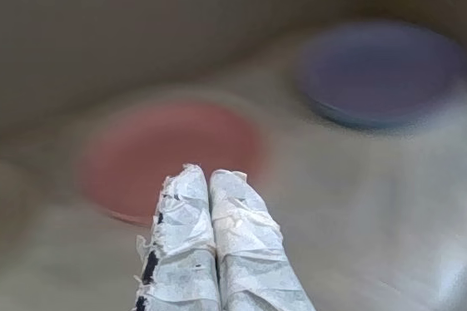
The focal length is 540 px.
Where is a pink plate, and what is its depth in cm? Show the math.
Location: (185, 130)
Endpoints: (83, 191), (247, 119)
Apparent size = √((247 − 83)² + (191 − 119)²) = 179 px
Real size ≈ 19.7 cm
Distance from the camera = focal length × real size ÷ apparent size = 540 × 19.7 ÷ 179 = 59.4 cm
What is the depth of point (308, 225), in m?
0.547
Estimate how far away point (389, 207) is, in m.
0.579
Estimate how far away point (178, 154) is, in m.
0.603
